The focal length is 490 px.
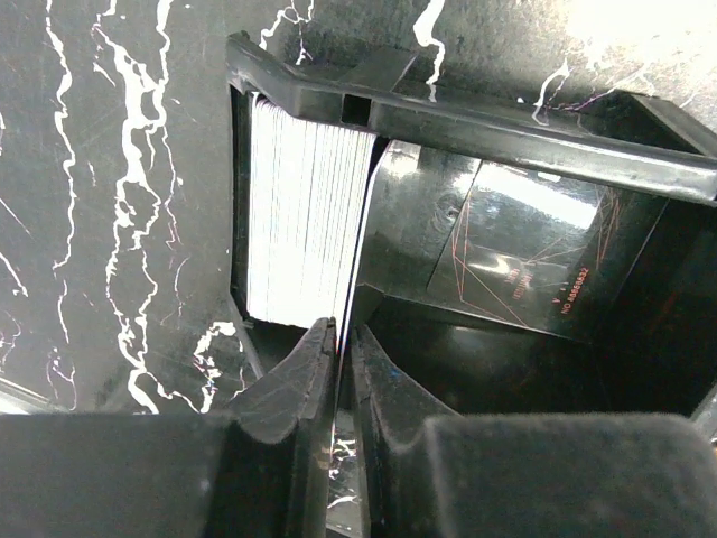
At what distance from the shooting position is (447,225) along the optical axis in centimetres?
20.9

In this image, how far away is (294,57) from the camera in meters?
0.190

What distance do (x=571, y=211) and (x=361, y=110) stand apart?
0.115m

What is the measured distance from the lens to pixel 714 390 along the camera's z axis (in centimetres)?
13.8

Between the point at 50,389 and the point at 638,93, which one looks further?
the point at 50,389

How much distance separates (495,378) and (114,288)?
21.4 cm

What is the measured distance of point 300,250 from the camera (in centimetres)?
16.8

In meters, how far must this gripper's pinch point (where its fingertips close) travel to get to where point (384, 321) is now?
0.074

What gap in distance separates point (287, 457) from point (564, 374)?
0.597ft

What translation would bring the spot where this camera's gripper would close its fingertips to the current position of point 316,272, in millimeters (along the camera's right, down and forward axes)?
(-9, -18, 22)

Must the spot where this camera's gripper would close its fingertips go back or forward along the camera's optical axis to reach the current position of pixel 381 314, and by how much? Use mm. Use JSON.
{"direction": "forward", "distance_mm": 75}

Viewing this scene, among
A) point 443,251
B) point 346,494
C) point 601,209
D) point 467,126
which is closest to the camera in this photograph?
point 467,126

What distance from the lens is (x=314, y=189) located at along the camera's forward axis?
155 mm

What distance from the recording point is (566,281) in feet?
0.695

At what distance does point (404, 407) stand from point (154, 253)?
0.696ft

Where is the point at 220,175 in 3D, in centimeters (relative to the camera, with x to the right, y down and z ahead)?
(-6.4, -4.3, 22.3)

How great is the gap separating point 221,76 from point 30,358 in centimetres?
25.6

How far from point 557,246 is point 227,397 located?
0.215 metres

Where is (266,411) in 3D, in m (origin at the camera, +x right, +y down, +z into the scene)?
(-0.015, 0.023, 0.079)

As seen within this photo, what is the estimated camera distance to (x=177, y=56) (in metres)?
0.199

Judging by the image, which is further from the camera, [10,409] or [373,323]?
[10,409]

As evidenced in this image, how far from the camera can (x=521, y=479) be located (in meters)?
0.031

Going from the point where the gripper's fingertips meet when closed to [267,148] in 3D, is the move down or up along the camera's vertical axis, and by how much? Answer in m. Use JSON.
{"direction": "up", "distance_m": 0.057}

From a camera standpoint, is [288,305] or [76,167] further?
[76,167]

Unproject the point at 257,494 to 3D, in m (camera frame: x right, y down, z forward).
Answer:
(-0.011, 0.024, 0.050)

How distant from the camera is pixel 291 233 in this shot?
0.166 m

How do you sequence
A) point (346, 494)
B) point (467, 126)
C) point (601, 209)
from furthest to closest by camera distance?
point (346, 494) → point (601, 209) → point (467, 126)
